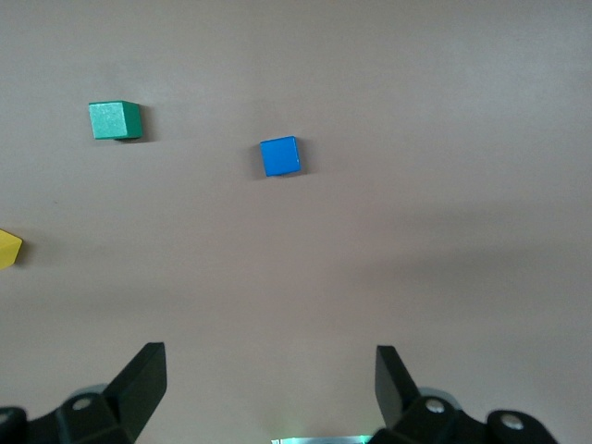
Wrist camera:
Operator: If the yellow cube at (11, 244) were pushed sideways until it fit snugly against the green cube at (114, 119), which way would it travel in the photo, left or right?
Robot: right
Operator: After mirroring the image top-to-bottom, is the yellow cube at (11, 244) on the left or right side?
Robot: left
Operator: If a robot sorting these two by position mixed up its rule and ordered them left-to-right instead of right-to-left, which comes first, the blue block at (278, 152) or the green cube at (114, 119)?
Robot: the green cube
